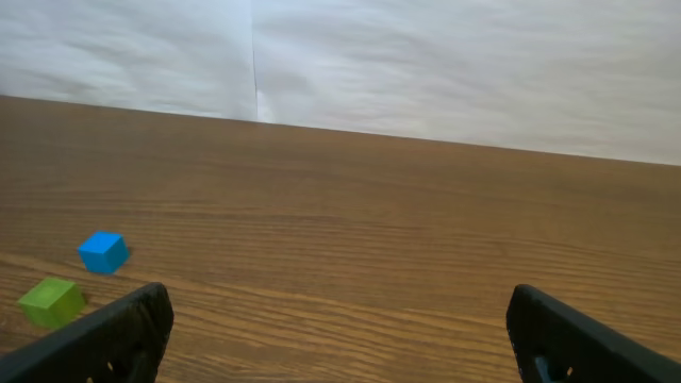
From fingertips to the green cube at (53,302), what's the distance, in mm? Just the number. 272
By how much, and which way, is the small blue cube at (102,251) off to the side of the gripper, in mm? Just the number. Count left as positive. +218
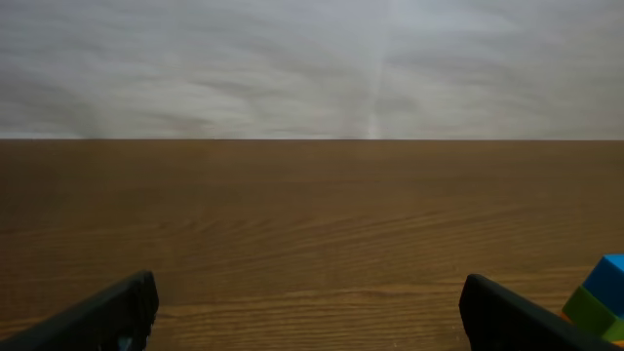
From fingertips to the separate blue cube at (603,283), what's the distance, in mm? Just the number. 271
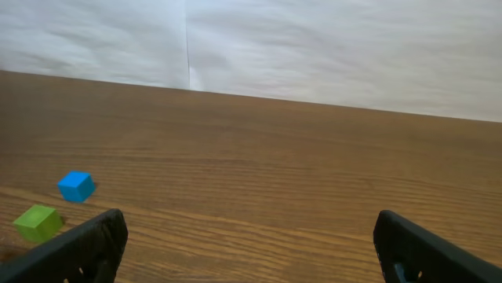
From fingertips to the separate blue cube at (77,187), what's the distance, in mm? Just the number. 302
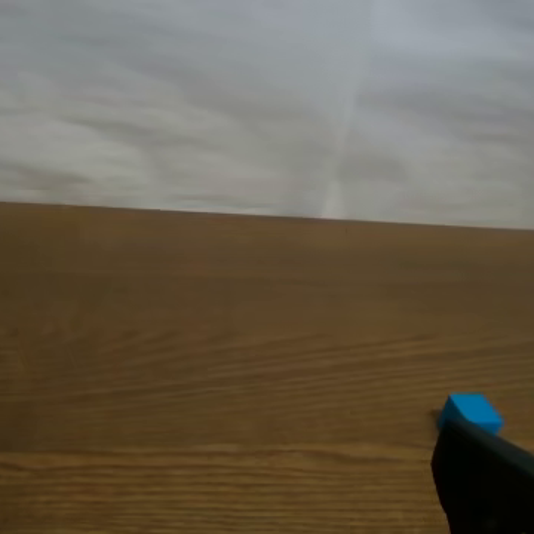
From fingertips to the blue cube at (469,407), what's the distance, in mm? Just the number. 308
